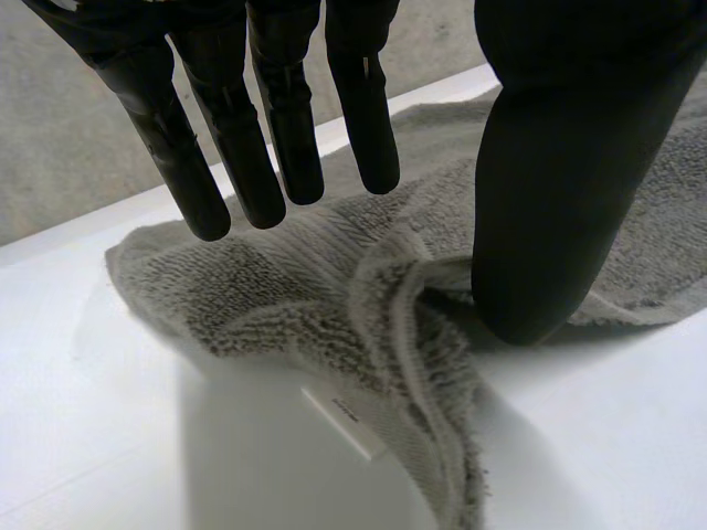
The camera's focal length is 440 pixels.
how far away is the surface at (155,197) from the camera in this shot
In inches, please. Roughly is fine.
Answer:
It's roughly 24 in from the lens.
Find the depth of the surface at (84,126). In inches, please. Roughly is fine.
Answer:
Its depth is about 22 in.
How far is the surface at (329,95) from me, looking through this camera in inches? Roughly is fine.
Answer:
27 in.
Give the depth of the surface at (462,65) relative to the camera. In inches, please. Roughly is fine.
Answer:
29 in.
